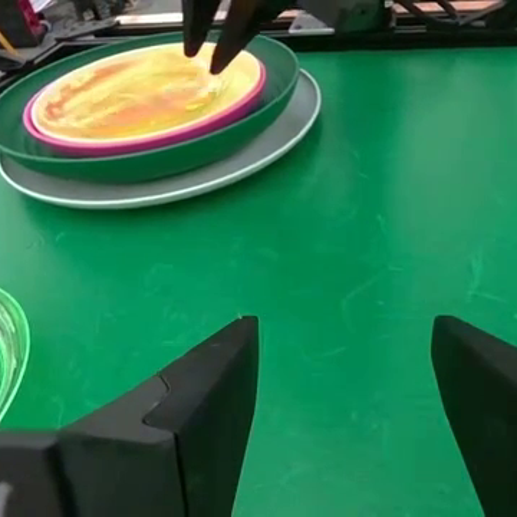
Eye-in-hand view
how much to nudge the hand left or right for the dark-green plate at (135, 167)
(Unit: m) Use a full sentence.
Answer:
To be in line with the dark-green plate at (135, 167), the fingertips should slide 0.118 metres to the left.
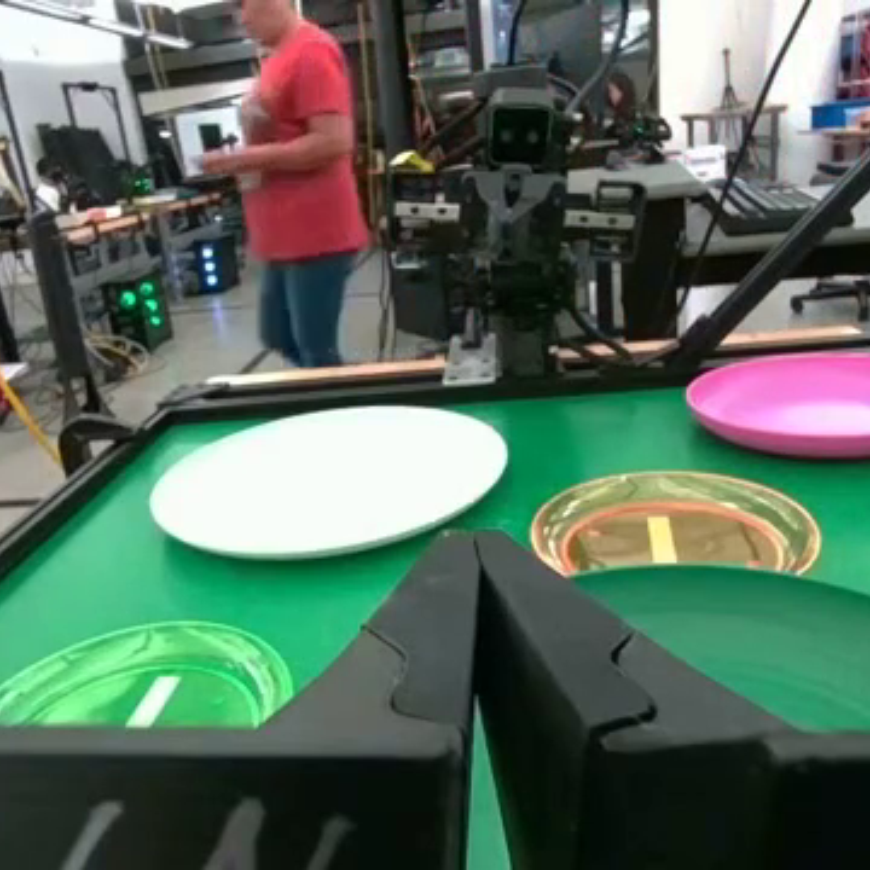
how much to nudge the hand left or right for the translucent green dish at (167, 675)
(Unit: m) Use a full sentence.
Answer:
To be in line with the translucent green dish at (167, 675), the fingertips should slide 0.130 metres to the left.
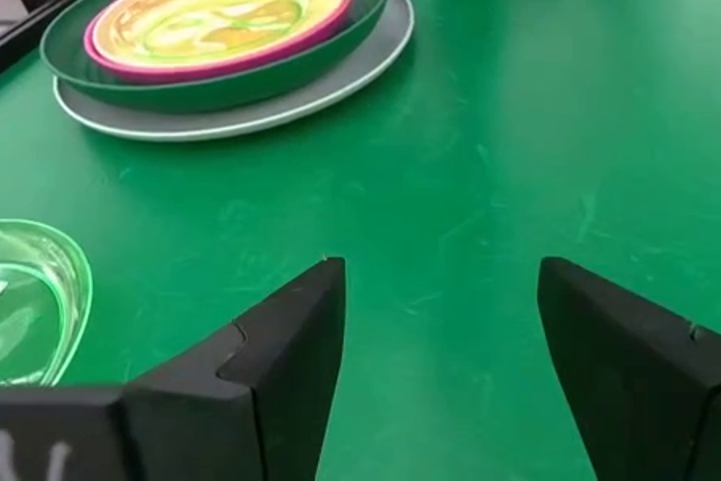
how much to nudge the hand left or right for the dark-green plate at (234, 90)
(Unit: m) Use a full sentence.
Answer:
To be in line with the dark-green plate at (234, 90), the fingertips should slide 0.105 metres to the left.
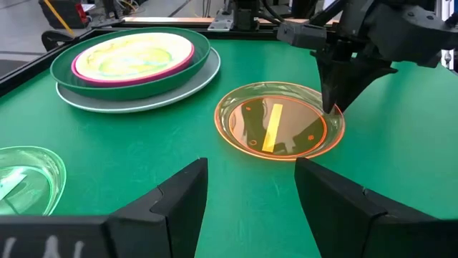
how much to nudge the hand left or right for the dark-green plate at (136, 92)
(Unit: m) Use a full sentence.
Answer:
To be in line with the dark-green plate at (136, 92), the fingertips should slide 0.137 metres to the left.
